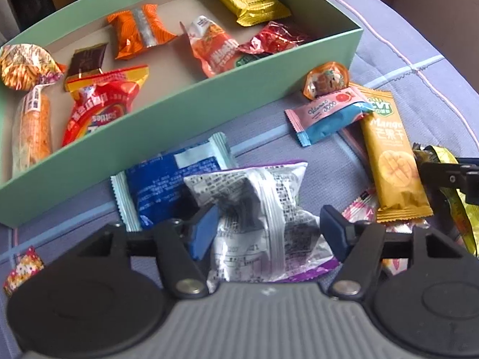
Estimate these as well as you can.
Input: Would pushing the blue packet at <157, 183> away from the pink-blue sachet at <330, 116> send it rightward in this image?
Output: no
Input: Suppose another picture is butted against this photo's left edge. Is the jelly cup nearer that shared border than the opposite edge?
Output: no
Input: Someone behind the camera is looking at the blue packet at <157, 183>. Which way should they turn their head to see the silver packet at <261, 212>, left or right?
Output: right
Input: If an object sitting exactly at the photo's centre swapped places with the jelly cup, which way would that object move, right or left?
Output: right
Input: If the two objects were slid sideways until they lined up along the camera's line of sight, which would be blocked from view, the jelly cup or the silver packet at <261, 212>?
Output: the jelly cup
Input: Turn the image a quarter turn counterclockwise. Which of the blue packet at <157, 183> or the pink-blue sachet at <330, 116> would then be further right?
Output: the blue packet
